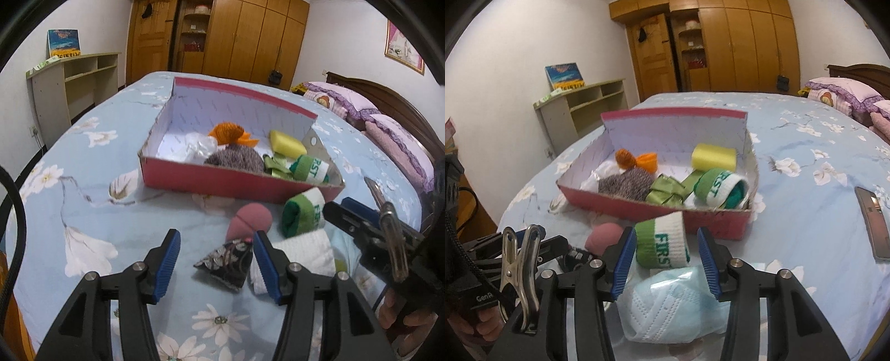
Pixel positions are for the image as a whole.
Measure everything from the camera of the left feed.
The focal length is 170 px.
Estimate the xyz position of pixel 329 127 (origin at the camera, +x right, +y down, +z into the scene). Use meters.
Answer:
(0.549, -0.296, 0.641)

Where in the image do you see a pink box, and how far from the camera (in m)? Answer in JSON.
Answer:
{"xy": [223, 180], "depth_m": 0.183}

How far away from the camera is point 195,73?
2369mm

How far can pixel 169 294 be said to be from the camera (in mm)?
122

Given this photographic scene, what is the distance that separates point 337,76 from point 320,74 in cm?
44.6

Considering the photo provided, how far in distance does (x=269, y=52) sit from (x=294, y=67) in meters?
0.570

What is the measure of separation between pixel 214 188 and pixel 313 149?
22.8 centimetres

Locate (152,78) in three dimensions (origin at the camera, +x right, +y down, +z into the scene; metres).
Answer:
(-0.381, -0.675, 0.817)

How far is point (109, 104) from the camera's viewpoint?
388 mm

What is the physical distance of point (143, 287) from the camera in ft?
0.212

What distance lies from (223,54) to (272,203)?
2855mm

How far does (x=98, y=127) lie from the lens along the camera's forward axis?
26.0cm

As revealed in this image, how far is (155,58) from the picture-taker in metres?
2.222

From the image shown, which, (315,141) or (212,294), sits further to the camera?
(315,141)

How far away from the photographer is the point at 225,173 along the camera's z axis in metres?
0.173

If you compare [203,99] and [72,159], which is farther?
[203,99]

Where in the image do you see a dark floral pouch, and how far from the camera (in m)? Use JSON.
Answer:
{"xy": [225, 264], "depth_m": 0.125}

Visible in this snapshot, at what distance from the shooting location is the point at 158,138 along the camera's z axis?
0.759 ft

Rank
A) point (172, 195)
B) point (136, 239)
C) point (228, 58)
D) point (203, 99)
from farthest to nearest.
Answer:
point (228, 58), point (203, 99), point (172, 195), point (136, 239)
